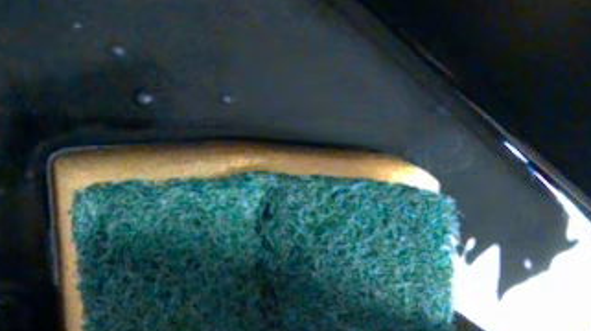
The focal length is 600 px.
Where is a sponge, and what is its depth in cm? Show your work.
Position in the image: (254, 280)
Edges: (65, 298), (450, 298)
Size in pixels = 450 - 65 = 385 px
Physical size ≈ 5.0 cm
Depth = focal length * physical size / size in pixels = 600 * 5.0 / 385 = 7.8 cm
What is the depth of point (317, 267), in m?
0.077
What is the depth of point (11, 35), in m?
0.099
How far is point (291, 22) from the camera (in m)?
0.106
